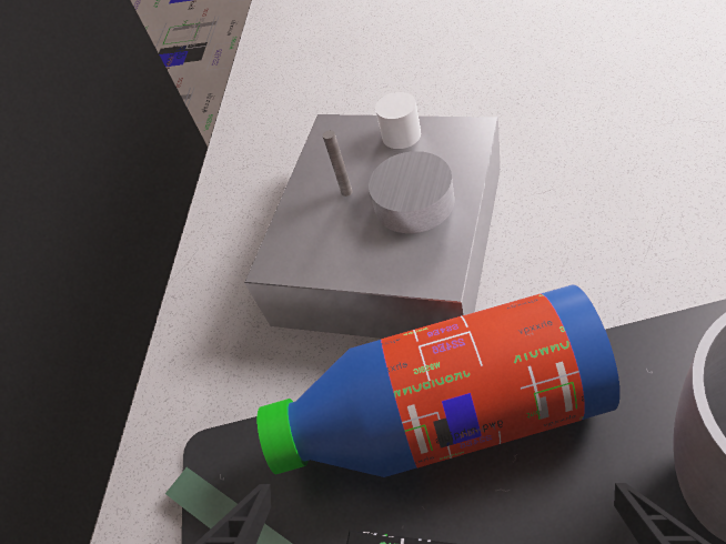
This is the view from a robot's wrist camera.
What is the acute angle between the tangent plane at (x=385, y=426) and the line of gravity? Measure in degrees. 47
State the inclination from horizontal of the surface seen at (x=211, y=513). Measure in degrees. 0
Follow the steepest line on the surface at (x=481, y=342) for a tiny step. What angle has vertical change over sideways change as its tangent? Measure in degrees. 2
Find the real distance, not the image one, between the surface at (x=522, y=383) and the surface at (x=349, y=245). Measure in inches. 4.7
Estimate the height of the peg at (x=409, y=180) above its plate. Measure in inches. 0.6
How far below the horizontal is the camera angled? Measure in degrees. 51
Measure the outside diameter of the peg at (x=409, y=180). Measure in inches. 1.7
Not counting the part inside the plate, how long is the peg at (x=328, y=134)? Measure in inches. 1.6
